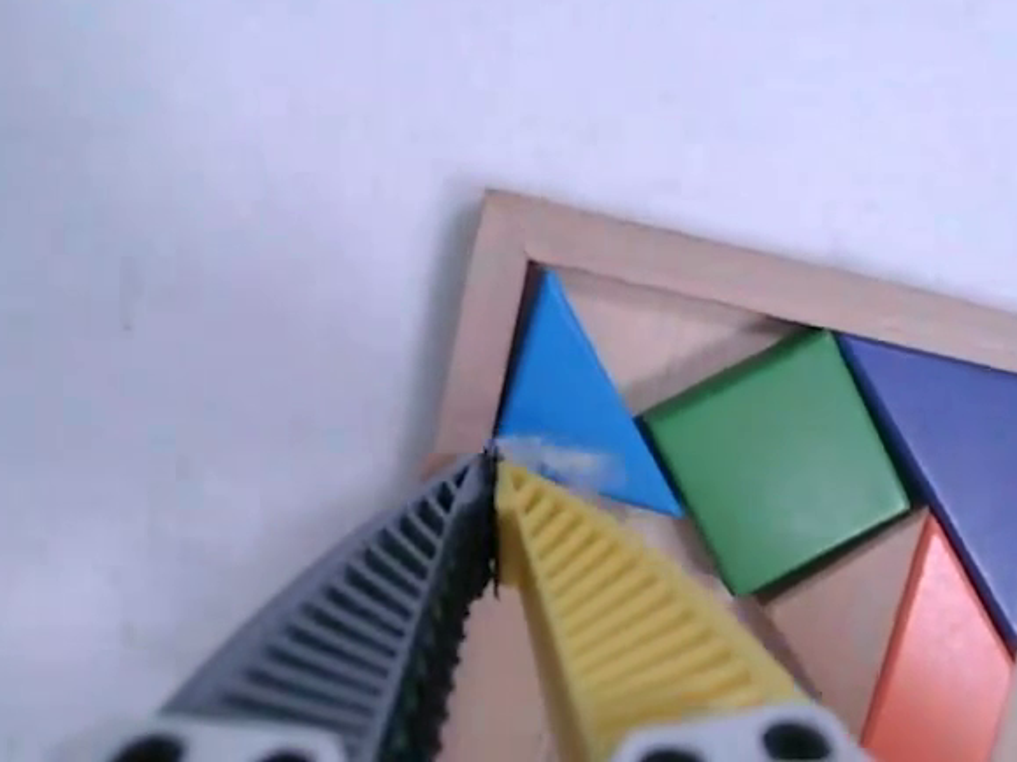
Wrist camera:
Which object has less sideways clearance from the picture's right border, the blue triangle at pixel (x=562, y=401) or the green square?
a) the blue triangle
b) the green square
b
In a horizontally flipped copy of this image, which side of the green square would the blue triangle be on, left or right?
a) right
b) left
a
